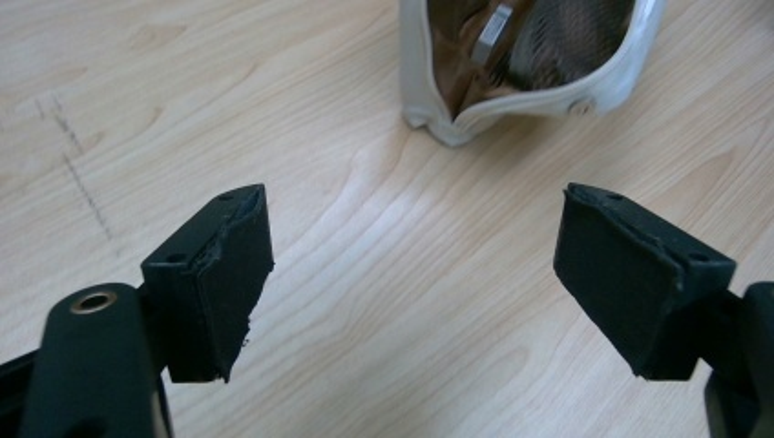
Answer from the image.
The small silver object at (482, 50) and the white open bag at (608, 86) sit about eleven centimetres from each other.
